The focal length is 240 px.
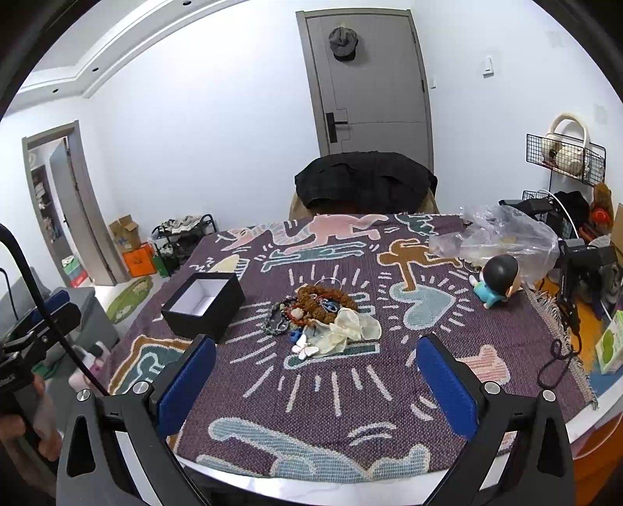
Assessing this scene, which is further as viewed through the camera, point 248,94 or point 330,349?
point 248,94

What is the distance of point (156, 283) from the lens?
202.0cm

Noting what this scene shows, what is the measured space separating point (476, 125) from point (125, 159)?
283.9 cm

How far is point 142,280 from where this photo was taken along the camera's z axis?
2.13m

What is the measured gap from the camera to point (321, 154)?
5.390ft

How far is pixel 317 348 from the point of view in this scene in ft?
0.99

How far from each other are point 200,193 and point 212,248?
1.52 metres

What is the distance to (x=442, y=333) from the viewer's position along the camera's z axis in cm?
29.0

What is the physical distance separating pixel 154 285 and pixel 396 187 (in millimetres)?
2303

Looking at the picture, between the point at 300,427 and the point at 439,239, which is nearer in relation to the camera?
the point at 300,427

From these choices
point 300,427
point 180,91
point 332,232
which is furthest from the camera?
point 180,91

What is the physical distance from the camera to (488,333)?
0.868 ft

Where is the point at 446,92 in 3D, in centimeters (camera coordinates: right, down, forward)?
(82.4, -110.3, 103.4)

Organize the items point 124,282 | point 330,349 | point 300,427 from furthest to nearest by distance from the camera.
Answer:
1. point 124,282
2. point 330,349
3. point 300,427

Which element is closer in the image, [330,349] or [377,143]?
[330,349]

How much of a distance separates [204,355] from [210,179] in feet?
6.69

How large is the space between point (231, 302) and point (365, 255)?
28.4cm

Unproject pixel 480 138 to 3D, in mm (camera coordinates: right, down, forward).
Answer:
(841, -660, 873)

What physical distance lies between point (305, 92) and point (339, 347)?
175.7 centimetres

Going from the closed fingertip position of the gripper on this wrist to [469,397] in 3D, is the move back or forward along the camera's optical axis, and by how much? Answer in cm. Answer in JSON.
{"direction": "back", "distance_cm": 7.1}

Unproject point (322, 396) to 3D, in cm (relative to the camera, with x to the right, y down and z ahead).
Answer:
(0.9, 14.8, 25.0)

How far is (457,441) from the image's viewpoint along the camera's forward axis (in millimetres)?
164

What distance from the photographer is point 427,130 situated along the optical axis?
1461 millimetres

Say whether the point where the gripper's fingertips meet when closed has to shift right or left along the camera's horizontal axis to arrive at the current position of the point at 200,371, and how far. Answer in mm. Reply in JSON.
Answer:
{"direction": "left", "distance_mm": 51}

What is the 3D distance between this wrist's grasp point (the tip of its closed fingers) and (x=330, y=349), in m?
0.18

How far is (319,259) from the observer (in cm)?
50.8

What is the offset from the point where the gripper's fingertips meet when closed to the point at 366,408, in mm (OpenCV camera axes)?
(55, 118, 98)
